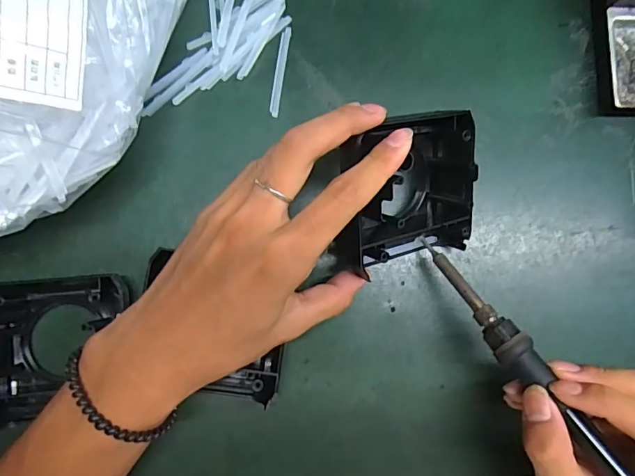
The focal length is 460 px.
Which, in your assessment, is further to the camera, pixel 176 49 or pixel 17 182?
pixel 176 49

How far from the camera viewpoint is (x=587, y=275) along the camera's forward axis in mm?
325

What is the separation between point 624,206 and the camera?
328 millimetres

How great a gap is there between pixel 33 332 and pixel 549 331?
1.138 feet

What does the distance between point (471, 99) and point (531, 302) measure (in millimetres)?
149

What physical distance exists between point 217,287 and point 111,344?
65 mm

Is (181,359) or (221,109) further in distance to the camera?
(221,109)

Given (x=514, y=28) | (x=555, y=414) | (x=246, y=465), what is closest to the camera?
(x=555, y=414)

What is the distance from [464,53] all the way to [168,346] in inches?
11.13

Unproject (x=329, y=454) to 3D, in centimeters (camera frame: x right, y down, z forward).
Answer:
(0.8, 14.5, 30.9)

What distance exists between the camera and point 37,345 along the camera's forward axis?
0.999 ft

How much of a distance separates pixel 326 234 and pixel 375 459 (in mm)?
177

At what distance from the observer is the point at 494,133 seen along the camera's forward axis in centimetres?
33.0

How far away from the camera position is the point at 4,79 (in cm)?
20.6

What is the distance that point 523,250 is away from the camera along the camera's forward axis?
324 millimetres

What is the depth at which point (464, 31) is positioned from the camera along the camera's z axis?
13.36 inches

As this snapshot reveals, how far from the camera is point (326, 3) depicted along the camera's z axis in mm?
340

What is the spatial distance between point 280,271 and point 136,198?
0.158 metres

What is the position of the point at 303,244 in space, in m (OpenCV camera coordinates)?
(-0.006, 0.003, 0.211)

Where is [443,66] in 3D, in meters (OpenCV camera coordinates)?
(0.091, -0.124, 0.336)

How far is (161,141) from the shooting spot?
12.68 inches

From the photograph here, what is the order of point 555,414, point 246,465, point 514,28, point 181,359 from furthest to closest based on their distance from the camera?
point 514,28 → point 246,465 → point 555,414 → point 181,359
